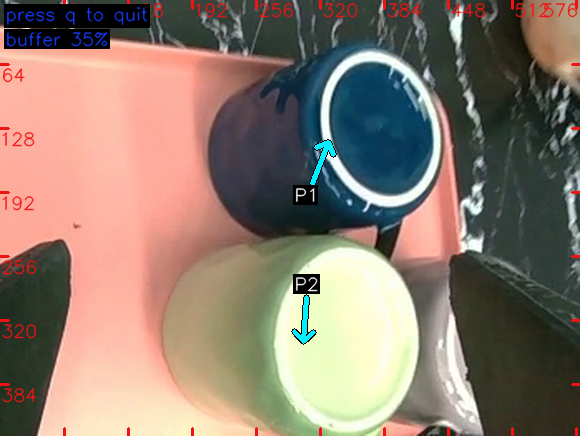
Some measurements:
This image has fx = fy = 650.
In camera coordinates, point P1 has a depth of 270 mm.
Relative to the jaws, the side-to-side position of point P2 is 14 mm right.
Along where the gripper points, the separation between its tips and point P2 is 30 mm.
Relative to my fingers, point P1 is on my right.
